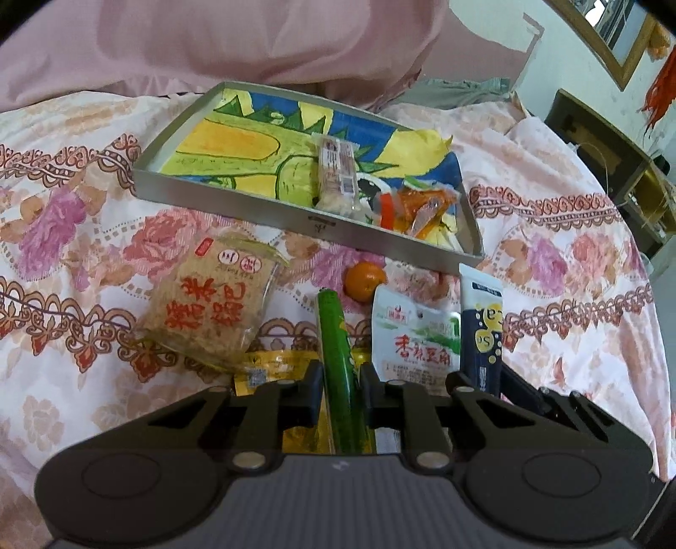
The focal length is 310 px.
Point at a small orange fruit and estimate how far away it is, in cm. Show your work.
Position in the image: (366, 275)
Edge pixels: (350, 297), (375, 263)
Size in the image = √((375 − 350)² + (297 − 263)²) = 42 px
Actual size ≈ 3.5 cm
Depth = focal length × actual size / size in the image = 310 × 3.5 / 42 = 25.8 cm
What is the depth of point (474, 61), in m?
0.595
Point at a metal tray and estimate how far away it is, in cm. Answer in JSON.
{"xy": [296, 220], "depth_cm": 26.3}
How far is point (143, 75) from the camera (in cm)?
34.9
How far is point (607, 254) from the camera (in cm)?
37.5
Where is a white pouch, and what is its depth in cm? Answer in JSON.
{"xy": [416, 338], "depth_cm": 24.8}
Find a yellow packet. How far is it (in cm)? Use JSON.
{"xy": [275, 363], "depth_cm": 20.1}
